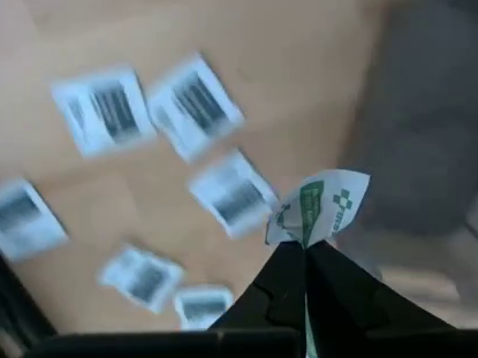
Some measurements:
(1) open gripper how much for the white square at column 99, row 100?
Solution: 5.4 cm
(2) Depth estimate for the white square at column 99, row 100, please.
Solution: 24.7 cm
